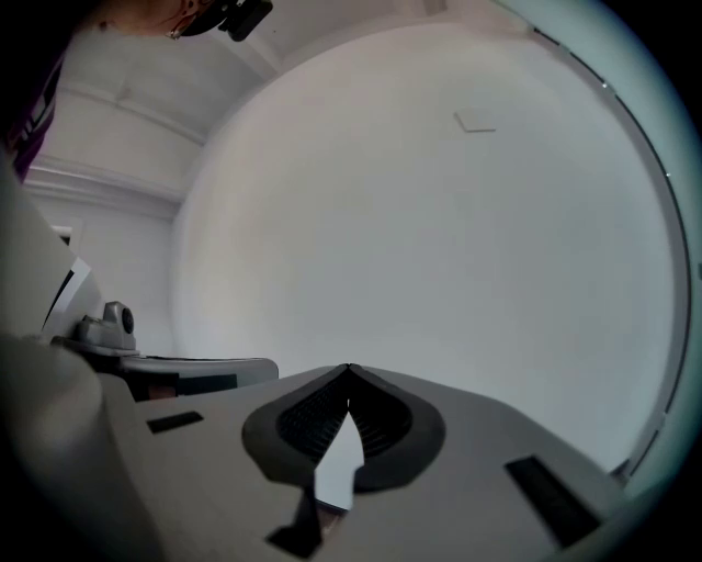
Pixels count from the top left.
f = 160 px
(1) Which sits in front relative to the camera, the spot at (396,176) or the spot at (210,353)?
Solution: the spot at (396,176)
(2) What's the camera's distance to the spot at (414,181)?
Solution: 32.0 centimeters
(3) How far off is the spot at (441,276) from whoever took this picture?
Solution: 30.2 centimeters
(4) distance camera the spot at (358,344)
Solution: 36.2 centimeters
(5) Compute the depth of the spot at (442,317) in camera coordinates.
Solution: 29.9 centimeters
